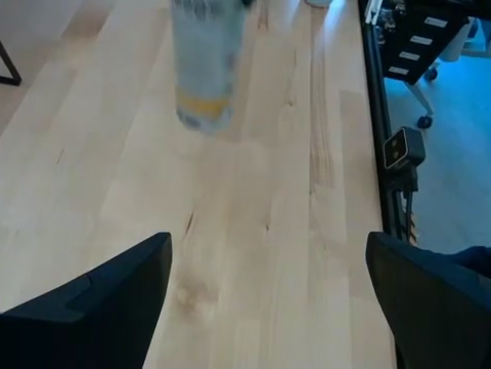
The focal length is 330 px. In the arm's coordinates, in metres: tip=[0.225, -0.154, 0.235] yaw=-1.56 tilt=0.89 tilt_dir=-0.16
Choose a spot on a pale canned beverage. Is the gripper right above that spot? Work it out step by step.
Pale canned beverage: at (208, 19)
Going straight down, the gripper lands at: (196, 334)
Gap right in the image ≈ -0.021 m (measured in the arm's xy plane; from this camera angle, the point appears right of the landing spot)
Gap up in the image ≈ 0.172 m
Image right, in the arm's axes = (cos(yaw), sin(yaw)) = (cos(-1.56), sin(-1.56)) = (0.011, -1.000)
Image up, in the arm's axes = (-sin(yaw), cos(yaw)) = (1.000, 0.011)
Move = gap right × image right + gap up × image up = -0.021 × (0.011, -1.000) + 0.172 × (1.000, 0.011) = (0.172, 0.023) m
New position = tip + move = (0.225, -0.154) + (0.172, 0.023) = (0.397, -0.131) m
Distance to move = √(0.172² + 0.023²) = 0.174 m
Lined up (within 0.02 m)? 0.174 ≥ 0.02, so no
